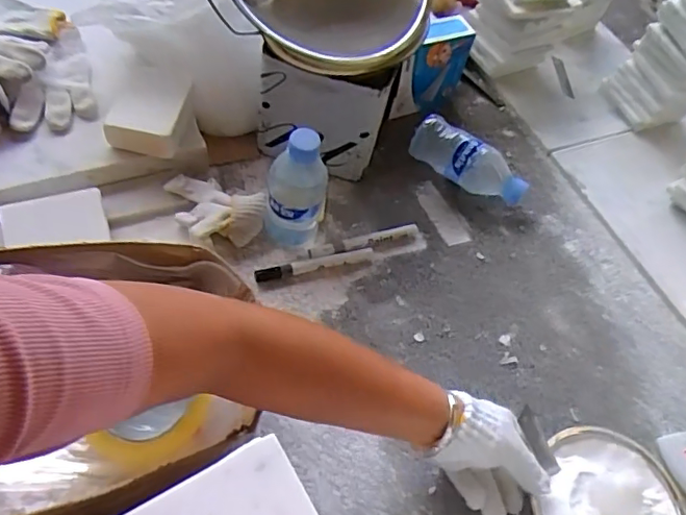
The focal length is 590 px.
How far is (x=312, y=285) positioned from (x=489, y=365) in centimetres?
22.2

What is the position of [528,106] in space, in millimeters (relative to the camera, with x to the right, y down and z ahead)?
(291, -236, 918)

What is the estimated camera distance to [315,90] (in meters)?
0.670

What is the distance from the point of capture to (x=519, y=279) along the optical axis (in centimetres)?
74.0

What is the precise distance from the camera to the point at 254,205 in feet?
2.237

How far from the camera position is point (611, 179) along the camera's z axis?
83.6 cm

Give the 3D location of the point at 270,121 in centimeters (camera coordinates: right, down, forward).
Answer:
(-9.1, -17.0, 73.1)

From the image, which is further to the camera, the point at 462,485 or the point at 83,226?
the point at 83,226

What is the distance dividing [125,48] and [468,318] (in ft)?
1.746

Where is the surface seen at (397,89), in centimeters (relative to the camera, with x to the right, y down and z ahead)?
(7.4, -23.0, 79.9)

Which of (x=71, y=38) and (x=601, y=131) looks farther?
(x=601, y=131)

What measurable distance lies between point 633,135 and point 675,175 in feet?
0.343

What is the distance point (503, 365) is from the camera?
0.670 metres

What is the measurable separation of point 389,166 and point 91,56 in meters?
0.421

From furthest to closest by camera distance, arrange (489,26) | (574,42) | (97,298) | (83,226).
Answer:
(574,42)
(489,26)
(83,226)
(97,298)

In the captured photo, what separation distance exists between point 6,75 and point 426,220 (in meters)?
0.528

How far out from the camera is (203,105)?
29.29 inches

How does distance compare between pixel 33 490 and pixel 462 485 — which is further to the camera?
pixel 462 485

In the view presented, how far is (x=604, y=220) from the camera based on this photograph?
2.650 ft

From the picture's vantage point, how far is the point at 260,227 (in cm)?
68.2

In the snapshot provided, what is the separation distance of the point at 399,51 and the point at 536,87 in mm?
400

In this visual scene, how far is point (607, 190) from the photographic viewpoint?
2.710 ft

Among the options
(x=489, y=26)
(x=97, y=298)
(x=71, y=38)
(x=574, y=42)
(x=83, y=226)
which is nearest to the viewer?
(x=97, y=298)
